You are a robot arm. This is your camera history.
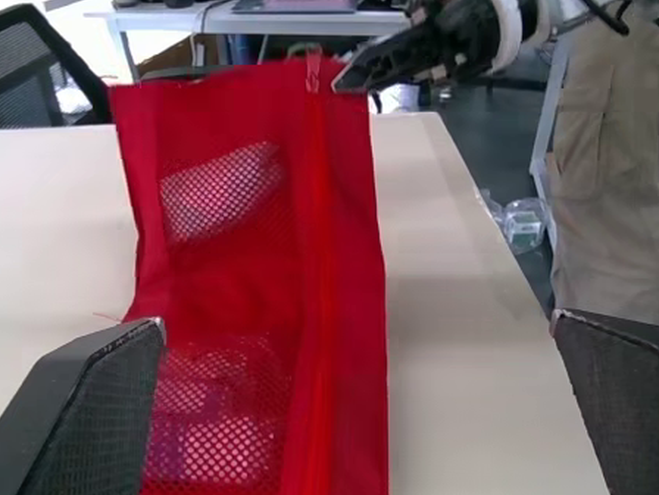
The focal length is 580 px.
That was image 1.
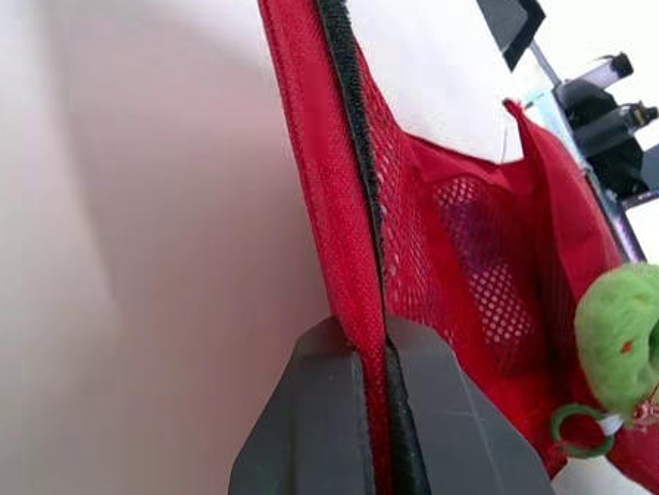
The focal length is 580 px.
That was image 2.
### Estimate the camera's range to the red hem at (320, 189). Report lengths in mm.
83

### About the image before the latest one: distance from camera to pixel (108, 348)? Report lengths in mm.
78

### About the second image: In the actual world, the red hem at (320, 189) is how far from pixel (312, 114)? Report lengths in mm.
11

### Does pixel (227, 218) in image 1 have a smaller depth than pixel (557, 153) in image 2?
no

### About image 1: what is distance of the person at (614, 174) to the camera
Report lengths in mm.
853

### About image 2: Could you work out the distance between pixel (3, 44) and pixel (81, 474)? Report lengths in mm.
89

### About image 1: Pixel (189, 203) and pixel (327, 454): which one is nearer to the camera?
pixel (327, 454)

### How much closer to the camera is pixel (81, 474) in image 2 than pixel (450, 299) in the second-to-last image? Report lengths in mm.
309

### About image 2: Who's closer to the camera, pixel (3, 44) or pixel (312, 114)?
pixel (312, 114)

